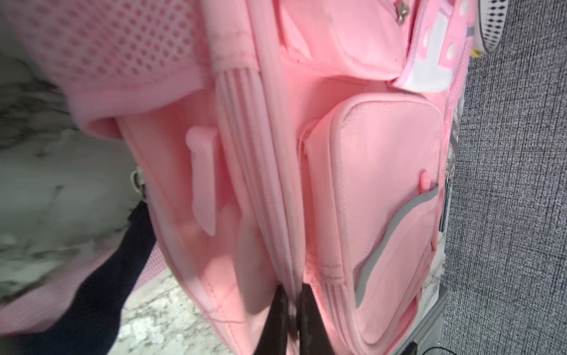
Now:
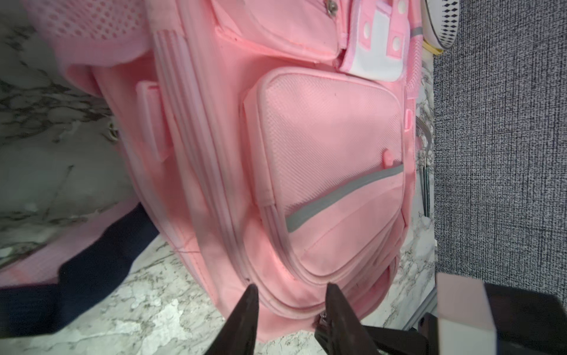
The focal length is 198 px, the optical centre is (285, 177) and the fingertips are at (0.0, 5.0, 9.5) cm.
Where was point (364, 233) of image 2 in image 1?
[406, 273]
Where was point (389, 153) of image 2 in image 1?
[426, 174]
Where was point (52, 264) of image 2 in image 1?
[36, 312]
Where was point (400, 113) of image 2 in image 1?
[441, 127]
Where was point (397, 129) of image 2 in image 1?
[436, 146]
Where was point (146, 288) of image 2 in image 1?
[148, 325]
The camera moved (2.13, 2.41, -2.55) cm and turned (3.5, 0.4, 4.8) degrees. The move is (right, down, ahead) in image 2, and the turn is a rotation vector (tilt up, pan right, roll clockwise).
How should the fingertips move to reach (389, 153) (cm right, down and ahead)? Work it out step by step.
Same point in image 1: (426, 174)
Lens distortion: small
Without the rotation = (426, 174) rotated by (-3.5, -0.4, -4.8) degrees = (424, 174)
Disparity in x = 424 - 389 = 35 px
Pixels from centre = 424 - 285 = 139 px
Depth = (focal length × move right - pixels from centre × move ahead) / disparity = (198 × 2.13 - 139 × (-2.55)) / 35 = (421.74 - (-354.45)) / 35 = 776.19 / 35 = 22.2 cm
Right of the camera = (x - centre x) × depth / focal length = (389 - 285) × 22.2 / 198 = 11.7 cm
Down from the camera = (y - centre y) × depth / focal length = (153 - 177) × 22.2 / 198 = -2.7 cm
Offset = (right, down, depth) - fingertips = (11.7, -2.7, 22.2) - (0.0, 5.0, 9.5) = (11.7, -7.7, 12.7) cm
Between the fingers? no
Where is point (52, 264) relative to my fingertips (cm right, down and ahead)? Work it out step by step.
Same point in image 1: (36, 312)
Lens distortion: small
Without the rotation = (36, 312) rotated by (-3.5, -0.4, -4.8) degrees = (33, 354)
Disparity in y = 354 - 264 = 90 px
Pixels from centre = 354 - 177 = 177 px
Depth = (focal length × move down - pixels from centre × move ahead) / disparity = (198 × 2.41 - 177 × (-2.55)) / 90 = (477.18 - (-451.35)) / 90 = 928.53 / 90 = 10.3 cm
Right of the camera ≈ -12.2 cm
Down from the camera ≈ 4.2 cm
Offset = (right, down, depth) - fingertips = (-12.2, 4.2, 10.3) - (0.0, 5.0, 9.5) = (-12.2, -0.8, 0.8) cm
Between the fingers? no
